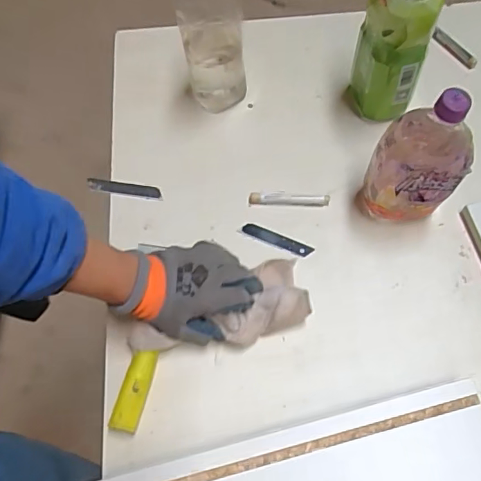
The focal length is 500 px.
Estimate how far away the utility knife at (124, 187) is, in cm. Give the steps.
Opposite edges: (87, 183), (161, 194)
Physical span across the view ≈ 9.7 cm
Span in the image = √((161 − 87)² + (194 − 183)²) = 75 px
Depth = focal length × physical span ÷ span in the image = 500 × 9.7 ÷ 75 = 64.7 cm
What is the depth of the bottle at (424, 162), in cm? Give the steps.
Opposite edges: (471, 97), (368, 215)
Physical span across the view ≈ 17.2 cm
Span in the image = √((471 − 368)² + (215 − 97)²) = 157 px
Depth = focal length × physical span ÷ span in the image = 500 × 17.2 ÷ 157 = 54.8 cm
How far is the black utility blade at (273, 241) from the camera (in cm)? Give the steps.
Opposite edges: (242, 226), (311, 253)
Physical span across the view ≈ 9.1 cm
Span in the image = √((311 − 242)² + (253 − 226)²) = 74 px
Depth = focal length × physical span ÷ span in the image = 500 × 9.1 ÷ 74 = 61.5 cm
